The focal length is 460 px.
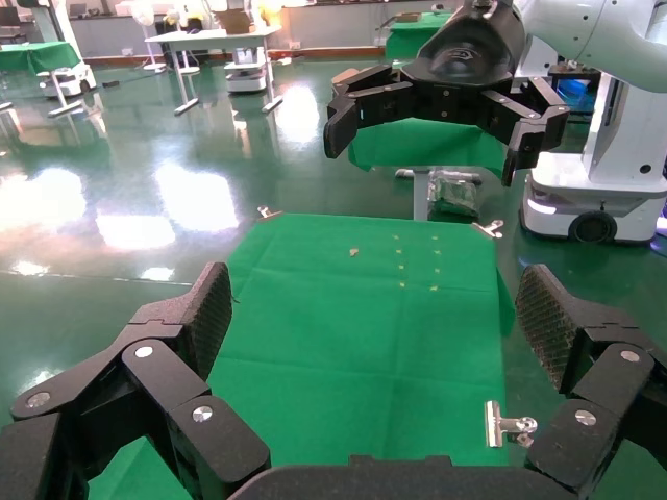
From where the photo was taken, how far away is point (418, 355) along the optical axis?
2.393 feet

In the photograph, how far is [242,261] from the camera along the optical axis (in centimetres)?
94.9

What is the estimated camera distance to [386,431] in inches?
24.33

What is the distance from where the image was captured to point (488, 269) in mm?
922

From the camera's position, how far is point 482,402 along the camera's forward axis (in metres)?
0.644

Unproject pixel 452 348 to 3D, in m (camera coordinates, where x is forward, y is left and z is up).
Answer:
(0.737, -0.197, -0.162)

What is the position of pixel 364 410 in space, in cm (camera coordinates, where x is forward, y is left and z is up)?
(64.7, -4.5, -23.2)

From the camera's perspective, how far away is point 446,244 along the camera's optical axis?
100.5 centimetres

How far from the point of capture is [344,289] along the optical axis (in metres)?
0.879

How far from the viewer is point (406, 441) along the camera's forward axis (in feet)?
1.983

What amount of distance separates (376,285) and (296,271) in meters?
0.168

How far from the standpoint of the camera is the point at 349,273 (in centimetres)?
91.7

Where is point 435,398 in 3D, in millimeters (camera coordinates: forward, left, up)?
(658, -150, -219)

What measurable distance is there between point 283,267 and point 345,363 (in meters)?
0.285
